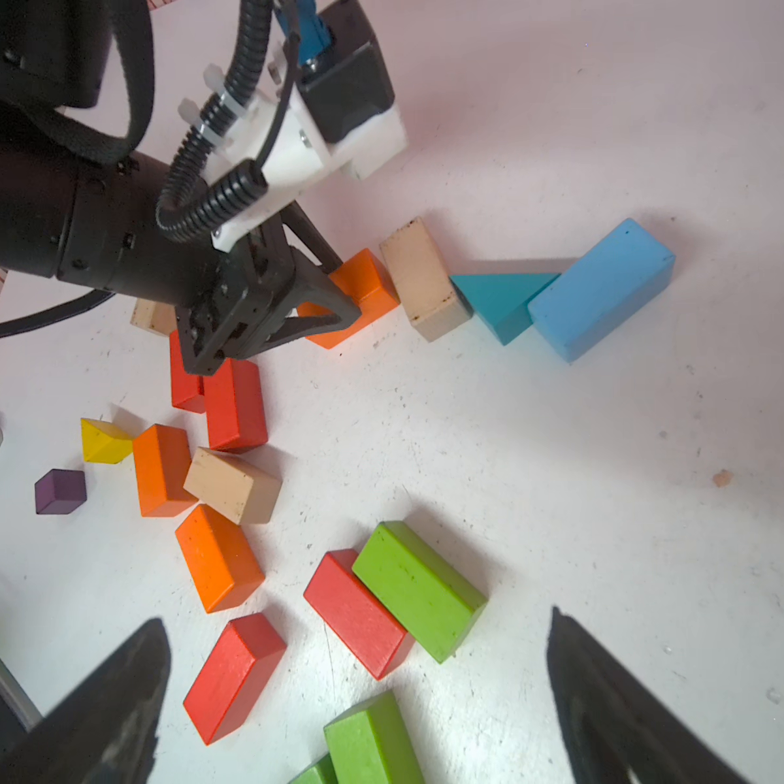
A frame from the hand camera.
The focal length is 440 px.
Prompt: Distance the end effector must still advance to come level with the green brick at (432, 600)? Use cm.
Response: 8.7 cm more.

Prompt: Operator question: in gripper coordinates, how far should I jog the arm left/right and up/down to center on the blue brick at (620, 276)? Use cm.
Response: Move the gripper 11.6 cm to the right and 4.2 cm up.

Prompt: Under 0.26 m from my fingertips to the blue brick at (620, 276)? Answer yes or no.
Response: yes

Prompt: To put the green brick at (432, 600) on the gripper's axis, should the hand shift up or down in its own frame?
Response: Move down.

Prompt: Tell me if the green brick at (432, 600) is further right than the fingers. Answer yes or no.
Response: yes

